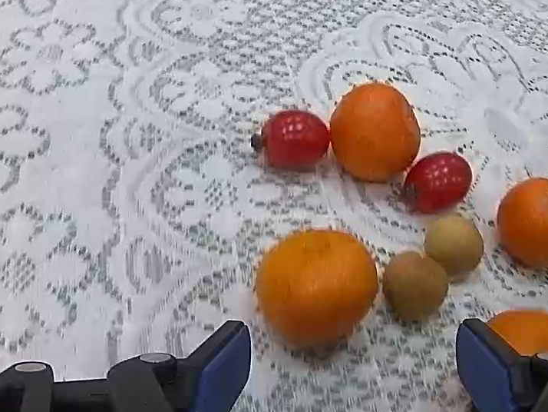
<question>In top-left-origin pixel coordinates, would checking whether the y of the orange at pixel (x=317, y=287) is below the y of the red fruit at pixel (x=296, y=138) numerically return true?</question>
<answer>no</answer>
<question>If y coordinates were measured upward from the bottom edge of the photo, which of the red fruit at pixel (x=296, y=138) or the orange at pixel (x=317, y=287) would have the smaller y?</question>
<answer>the orange</answer>
